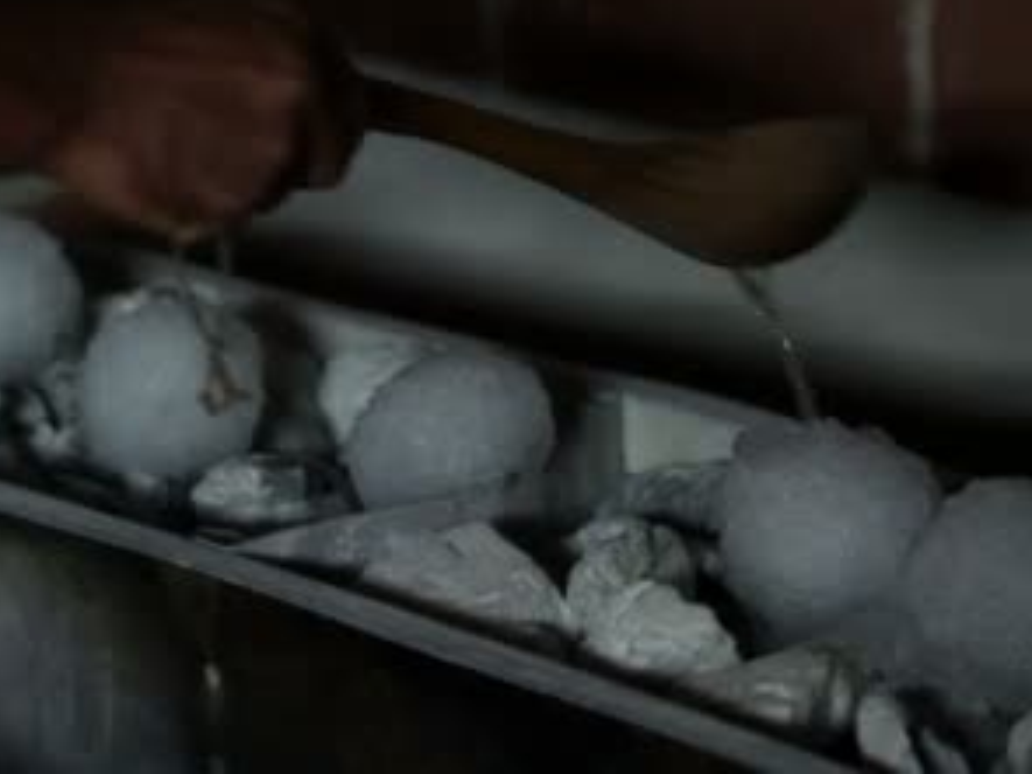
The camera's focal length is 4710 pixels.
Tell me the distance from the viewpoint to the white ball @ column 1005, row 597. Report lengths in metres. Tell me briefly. About 1.58 m.
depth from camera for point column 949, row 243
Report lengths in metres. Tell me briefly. I'd estimate 1.96 m.
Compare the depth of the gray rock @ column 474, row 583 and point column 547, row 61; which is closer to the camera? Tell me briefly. The gray rock @ column 474, row 583, I think.
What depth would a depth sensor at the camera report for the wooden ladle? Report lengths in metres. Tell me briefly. Depth: 1.67 m.
